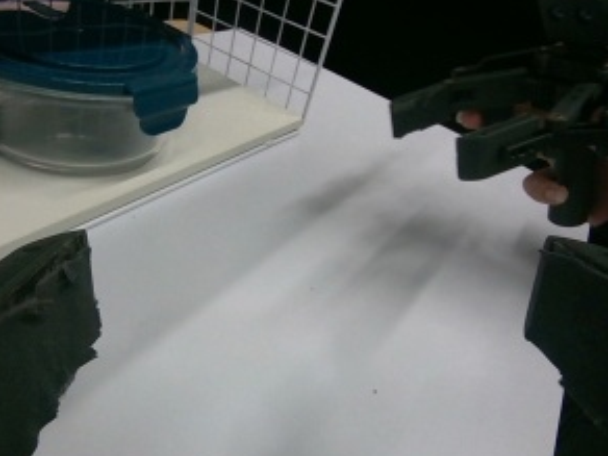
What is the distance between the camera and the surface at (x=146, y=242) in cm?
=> 26.1 centimetres.
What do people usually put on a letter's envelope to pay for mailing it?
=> A postage stamp
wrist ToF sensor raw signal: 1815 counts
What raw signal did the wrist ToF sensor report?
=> 1815 counts
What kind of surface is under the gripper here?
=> It's a plain, smooth white tabletop.
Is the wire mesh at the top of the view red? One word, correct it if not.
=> White
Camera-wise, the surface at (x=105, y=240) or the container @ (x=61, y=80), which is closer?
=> The container @ (x=61, y=80).
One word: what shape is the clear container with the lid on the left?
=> Round
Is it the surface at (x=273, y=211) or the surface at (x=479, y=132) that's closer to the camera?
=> The surface at (x=479, y=132).
